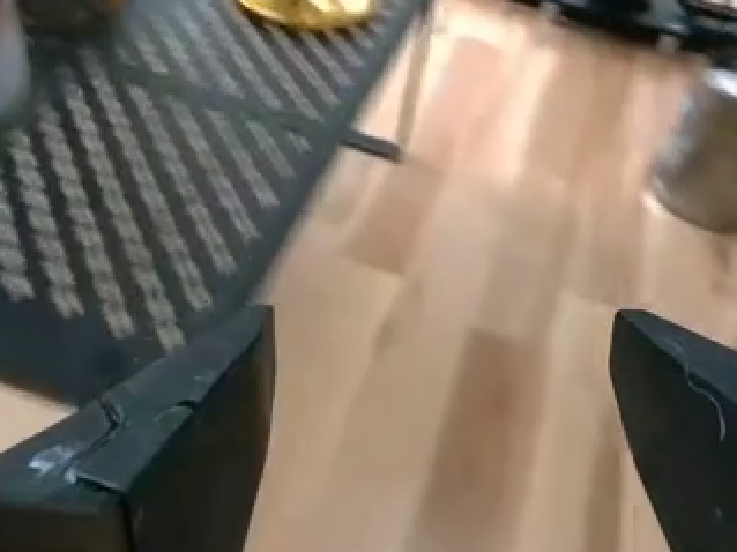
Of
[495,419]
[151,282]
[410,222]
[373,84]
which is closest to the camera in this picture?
[151,282]

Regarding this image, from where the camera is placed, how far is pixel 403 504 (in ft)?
1.086

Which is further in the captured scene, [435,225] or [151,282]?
[435,225]

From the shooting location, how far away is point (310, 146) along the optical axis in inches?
10.89

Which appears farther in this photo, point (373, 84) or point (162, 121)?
point (373, 84)

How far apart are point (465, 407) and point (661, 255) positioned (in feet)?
0.598

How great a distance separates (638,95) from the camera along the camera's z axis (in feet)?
1.975

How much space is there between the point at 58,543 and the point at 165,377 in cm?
3.4

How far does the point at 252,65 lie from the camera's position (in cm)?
30.8

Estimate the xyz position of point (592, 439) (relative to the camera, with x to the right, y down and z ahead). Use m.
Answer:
(0.108, 0.079, 0.365)

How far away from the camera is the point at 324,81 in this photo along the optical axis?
308mm

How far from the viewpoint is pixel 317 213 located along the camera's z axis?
0.448 metres

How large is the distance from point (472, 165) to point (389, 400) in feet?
0.663

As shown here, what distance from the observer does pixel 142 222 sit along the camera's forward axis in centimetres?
23.7

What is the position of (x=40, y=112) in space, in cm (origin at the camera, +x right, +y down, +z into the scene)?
(-11.9, -6.0, 26.9)

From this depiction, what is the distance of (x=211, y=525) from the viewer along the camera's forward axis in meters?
0.081

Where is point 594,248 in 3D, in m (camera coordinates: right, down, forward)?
(0.140, -0.018, 0.461)

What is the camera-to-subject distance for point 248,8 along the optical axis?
338 mm

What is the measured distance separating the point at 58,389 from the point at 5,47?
11.7cm

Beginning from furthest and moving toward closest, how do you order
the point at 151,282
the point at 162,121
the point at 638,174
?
1. the point at 638,174
2. the point at 162,121
3. the point at 151,282

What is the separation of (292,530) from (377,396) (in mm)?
77

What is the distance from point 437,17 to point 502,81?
110 mm
